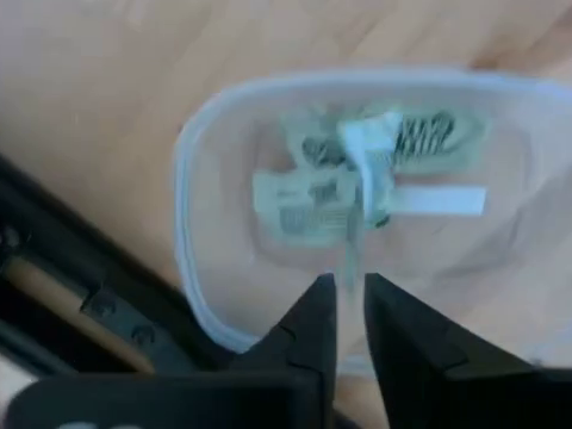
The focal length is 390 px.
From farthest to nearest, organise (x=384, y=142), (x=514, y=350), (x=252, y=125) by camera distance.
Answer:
(x=514, y=350)
(x=252, y=125)
(x=384, y=142)

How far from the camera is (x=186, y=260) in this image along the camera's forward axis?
179 millimetres

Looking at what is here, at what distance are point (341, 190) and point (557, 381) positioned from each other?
0.118 meters

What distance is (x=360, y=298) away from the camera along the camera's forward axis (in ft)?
0.584

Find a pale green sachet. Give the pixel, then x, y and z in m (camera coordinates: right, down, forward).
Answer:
(353, 179), at (0.025, -0.013, 0.144)

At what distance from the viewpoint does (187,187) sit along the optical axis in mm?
168

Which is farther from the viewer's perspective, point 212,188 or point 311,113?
point 212,188

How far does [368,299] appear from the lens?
95 millimetres

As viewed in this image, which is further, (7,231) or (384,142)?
(7,231)

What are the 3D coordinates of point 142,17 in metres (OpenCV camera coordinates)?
(-0.053, -0.073, 0.146)

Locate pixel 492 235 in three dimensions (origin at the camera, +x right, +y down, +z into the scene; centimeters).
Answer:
(9.1, 0.9, 16.4)

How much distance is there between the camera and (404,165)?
148mm

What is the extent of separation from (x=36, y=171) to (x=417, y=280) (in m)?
0.175

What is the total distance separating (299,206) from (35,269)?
129mm

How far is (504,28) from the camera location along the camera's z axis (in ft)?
0.446

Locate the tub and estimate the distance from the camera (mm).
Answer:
(212, 286), 184 mm

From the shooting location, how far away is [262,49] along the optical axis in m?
0.146

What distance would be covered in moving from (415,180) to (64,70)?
0.146 meters

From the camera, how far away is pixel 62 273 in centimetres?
16.8
